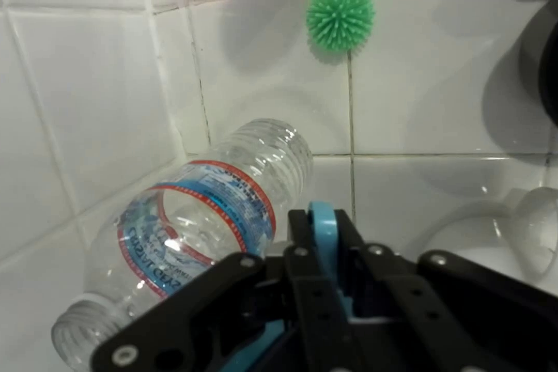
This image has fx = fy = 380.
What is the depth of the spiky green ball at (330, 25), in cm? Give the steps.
Physical size ≈ 3.6 cm
Edge pixels: (307, 25), (372, 25)
Size in the image = 372 − 307 = 65 px
Depth = focal length × physical size / size in the image = 380 × 3.6 / 65 = 21.0 cm
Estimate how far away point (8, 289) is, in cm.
19.3
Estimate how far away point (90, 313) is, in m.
0.128
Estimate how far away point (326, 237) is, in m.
0.153
